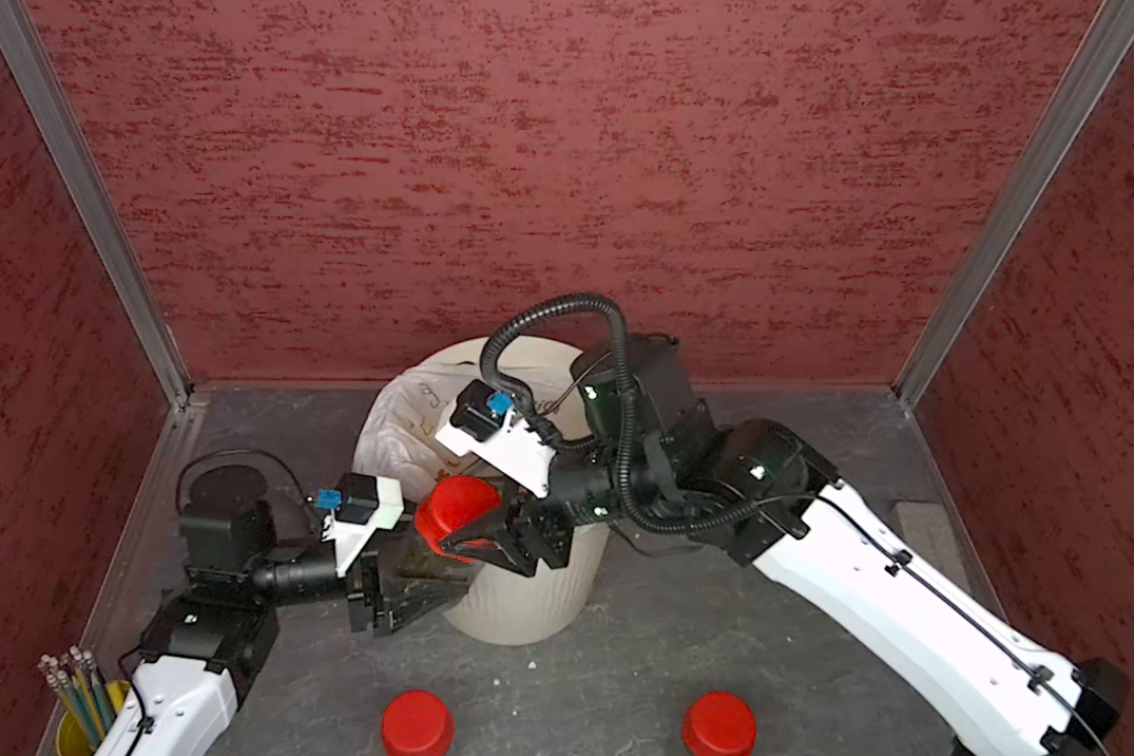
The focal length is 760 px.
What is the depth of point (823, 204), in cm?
101.1
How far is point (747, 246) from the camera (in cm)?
106.2
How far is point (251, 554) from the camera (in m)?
0.60
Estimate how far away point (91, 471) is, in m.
1.02
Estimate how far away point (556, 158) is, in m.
0.95
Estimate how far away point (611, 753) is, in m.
0.87
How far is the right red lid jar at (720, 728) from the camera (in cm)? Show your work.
Real size ≈ 7.3 cm
Edges: (686, 711), (755, 745)
Size in the image = √((755 - 686)² + (745 - 711)²) = 77 px
Depth = focal length · real size / size in the image = 760 · 7.3 / 77 = 72.1 cm
